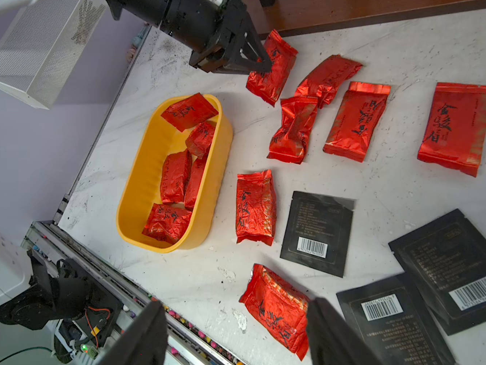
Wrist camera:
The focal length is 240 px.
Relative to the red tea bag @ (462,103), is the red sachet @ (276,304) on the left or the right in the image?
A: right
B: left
B
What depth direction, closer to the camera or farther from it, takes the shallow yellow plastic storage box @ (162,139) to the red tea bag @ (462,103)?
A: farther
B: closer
B
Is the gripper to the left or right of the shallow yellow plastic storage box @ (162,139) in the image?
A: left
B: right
B
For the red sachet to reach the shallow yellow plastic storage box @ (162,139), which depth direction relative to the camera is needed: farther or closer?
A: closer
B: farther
B
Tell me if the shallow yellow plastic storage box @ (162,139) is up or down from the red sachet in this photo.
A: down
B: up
B
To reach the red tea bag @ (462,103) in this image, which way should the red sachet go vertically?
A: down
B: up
B
